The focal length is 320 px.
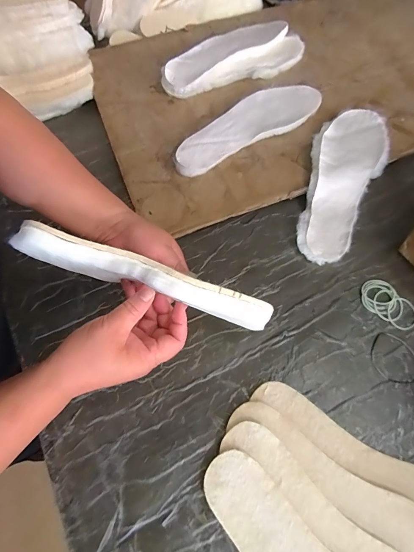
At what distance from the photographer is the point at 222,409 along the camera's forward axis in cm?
37.2

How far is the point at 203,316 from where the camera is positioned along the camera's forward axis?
0.424m

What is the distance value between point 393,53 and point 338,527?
77.7 cm

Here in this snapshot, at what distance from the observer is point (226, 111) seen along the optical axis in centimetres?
55.9

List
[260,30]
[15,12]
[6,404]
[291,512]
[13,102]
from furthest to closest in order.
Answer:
[260,30], [15,12], [13,102], [291,512], [6,404]

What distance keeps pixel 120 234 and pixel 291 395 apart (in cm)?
27.2

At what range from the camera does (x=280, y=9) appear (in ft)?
2.315

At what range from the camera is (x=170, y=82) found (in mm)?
557

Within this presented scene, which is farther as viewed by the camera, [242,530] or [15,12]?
[15,12]

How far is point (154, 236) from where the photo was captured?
0.370 meters

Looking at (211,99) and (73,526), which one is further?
(211,99)

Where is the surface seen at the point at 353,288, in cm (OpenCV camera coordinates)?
(20.4, 1.8, 44.1)

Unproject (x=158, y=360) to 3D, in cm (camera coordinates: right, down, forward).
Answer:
(-4.5, 7.8, 29.4)

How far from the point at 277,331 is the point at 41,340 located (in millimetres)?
307

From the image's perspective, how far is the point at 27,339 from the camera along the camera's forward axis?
40.6 cm

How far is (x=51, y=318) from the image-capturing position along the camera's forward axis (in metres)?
0.420

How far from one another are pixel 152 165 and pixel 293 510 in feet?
1.636

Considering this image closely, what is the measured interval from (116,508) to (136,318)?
20.6cm

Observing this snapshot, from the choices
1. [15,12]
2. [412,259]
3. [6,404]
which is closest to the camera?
[6,404]

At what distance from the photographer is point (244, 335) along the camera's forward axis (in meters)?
0.414

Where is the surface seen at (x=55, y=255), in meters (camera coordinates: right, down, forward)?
(-0.158, -0.022, 0.329)

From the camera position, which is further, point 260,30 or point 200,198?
point 260,30

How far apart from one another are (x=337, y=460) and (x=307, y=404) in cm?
6.0
